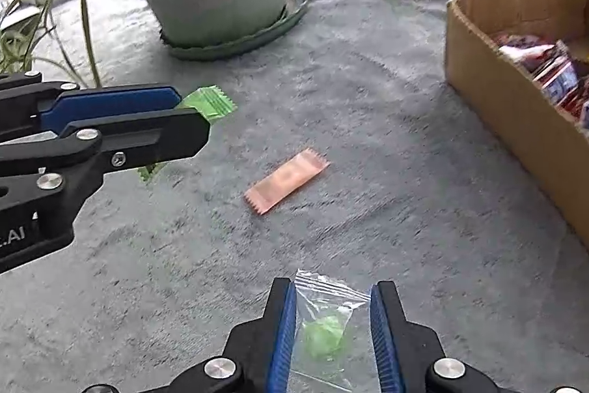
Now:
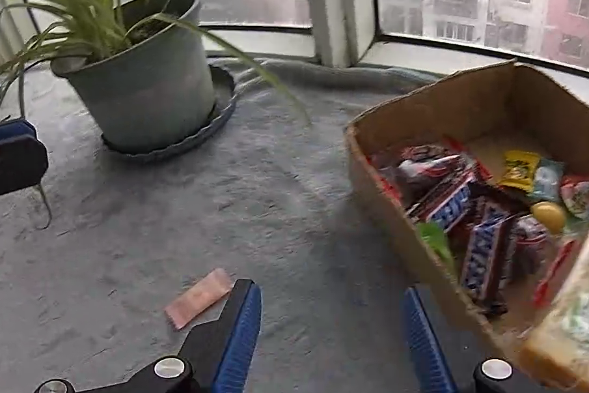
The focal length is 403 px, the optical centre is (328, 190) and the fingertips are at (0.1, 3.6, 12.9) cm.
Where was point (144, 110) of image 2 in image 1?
[215, 1]
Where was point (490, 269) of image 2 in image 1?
out of view
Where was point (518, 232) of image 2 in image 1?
out of view
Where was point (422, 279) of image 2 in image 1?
[534, 156]
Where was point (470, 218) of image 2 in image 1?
[579, 94]
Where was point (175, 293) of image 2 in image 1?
[256, 176]
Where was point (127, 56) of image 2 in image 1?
out of view
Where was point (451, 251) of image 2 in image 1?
[572, 117]
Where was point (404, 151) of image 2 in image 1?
[501, 37]
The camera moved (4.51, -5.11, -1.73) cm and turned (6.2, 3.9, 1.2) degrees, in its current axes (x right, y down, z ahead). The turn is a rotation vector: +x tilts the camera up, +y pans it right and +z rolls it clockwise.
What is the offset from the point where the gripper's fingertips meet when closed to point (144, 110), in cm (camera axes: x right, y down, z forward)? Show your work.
Same point in image 1: (215, 1)
Lens distortion: too large to triangulate
Estimated depth ≈ 31.3 cm
Right of the camera ≈ -15.6 cm
Down from the camera ≈ -6.8 cm
Offset = (right, down, depth) − fingertips = (-15.6, -6.8, 31.3) − (0.1, 3.6, 12.9) = (-15.7, -10.4, 18.4) cm
Between the fingers? no
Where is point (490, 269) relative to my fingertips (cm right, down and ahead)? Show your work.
Same point in image 1: out of view, so can't triangulate
Estimated depth ≈ 20.6 cm
Right of the camera ≈ 8.9 cm
Down from the camera ≈ 4.4 cm
Offset = (right, down, depth) − fingertips = (8.9, 4.4, 20.6) − (0.1, 3.6, 12.9) = (8.8, 0.8, 7.7) cm
Between the fingers? no
